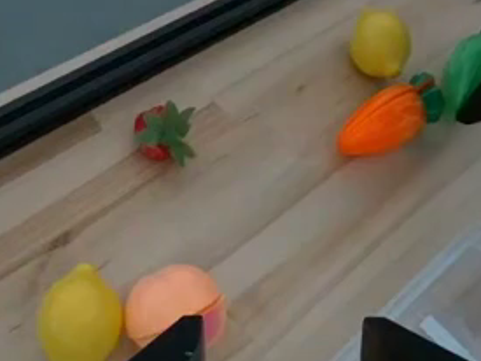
In the actual world, the yellow lemon seen at [77, 323] is how far from the peach seen at [175, 300]?
0.049 m or so.
How far should the jaws open to grab the orange carrot?
Just about 0.039 m.
Which of these is closer to the viewer: the peach or the orange carrot?
The peach is the nearer one.
Taking depth into account, what's the distance between the strawberry seen at [165, 132] and the orange carrot seen at [382, 118]?
About 0.147 m apart.
